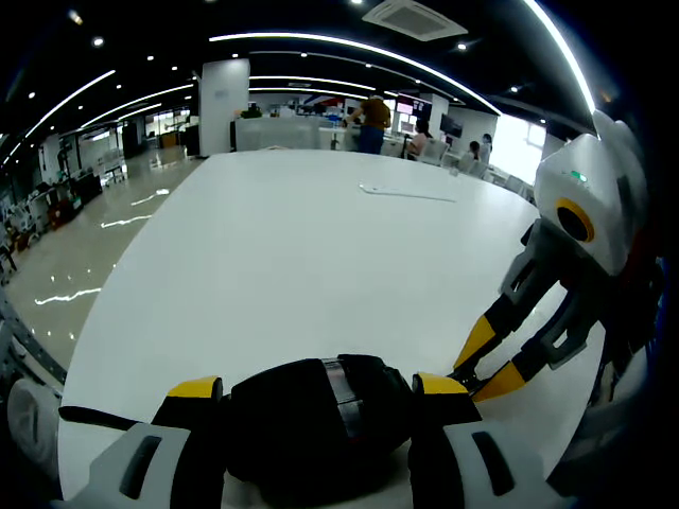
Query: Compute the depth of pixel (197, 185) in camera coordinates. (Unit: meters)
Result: 0.465 meters
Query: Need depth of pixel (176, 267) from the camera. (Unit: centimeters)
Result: 22.5 centimeters
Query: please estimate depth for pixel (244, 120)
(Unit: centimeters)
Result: 86.6 centimeters
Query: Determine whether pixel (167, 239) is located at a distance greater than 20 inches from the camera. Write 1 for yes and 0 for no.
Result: 0
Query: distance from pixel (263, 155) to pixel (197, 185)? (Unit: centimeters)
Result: 39.4 centimeters
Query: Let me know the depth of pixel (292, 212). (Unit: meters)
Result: 0.360 meters
